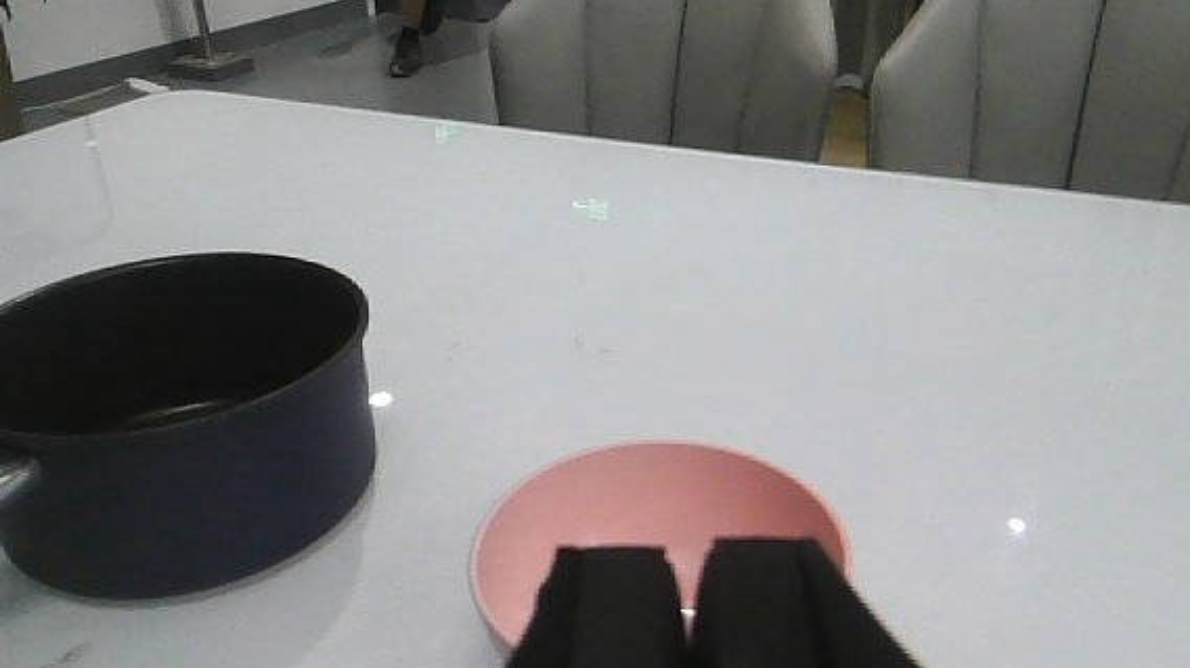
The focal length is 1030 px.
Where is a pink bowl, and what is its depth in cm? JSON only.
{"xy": [677, 497], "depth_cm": 43.1}
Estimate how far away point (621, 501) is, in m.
0.43
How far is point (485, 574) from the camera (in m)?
0.36
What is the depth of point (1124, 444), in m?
0.54
